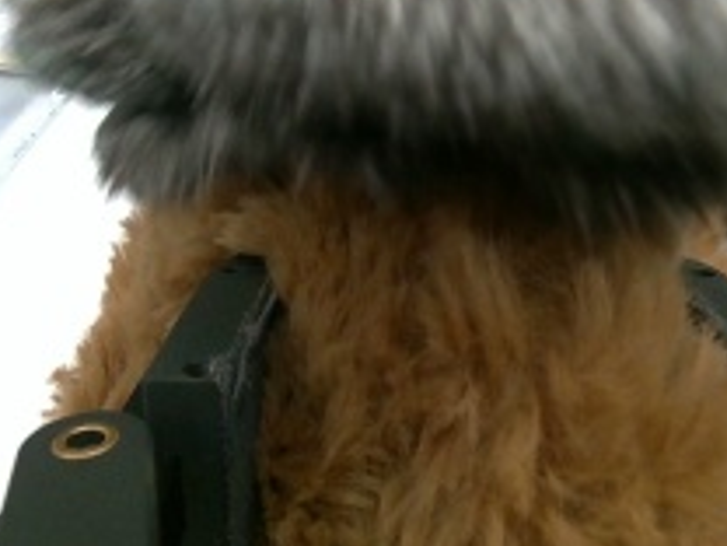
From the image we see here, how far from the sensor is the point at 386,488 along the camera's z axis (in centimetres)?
7.8

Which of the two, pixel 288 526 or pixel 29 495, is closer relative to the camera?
pixel 29 495

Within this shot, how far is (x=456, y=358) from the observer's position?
7.9 cm

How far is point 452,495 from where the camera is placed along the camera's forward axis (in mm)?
75

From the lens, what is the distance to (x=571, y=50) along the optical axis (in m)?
0.064

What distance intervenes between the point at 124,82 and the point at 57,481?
0.052 metres

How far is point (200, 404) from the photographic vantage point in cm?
7.2

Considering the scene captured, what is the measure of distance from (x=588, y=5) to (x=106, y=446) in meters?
0.057

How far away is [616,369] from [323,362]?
0.031 meters

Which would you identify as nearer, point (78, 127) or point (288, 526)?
point (288, 526)

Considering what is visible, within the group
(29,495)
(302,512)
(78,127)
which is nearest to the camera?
(29,495)

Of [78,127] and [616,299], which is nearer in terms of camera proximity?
[616,299]

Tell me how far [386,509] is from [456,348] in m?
0.018

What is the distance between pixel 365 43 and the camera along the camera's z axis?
7.9 centimetres

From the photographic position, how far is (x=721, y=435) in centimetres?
7.1

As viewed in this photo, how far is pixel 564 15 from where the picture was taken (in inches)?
2.51

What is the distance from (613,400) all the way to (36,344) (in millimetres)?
204

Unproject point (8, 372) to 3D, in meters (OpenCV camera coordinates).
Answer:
(-0.106, 0.030, 0.230)

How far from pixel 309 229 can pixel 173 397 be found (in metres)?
0.028

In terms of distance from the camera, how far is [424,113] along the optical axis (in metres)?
0.074

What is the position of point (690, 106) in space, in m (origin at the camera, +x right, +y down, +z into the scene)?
(0.028, -0.014, 0.063)

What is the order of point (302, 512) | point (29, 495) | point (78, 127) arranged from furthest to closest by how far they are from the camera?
point (78, 127), point (302, 512), point (29, 495)

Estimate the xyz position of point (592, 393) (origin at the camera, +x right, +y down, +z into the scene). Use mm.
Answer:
(23, 12, 76)
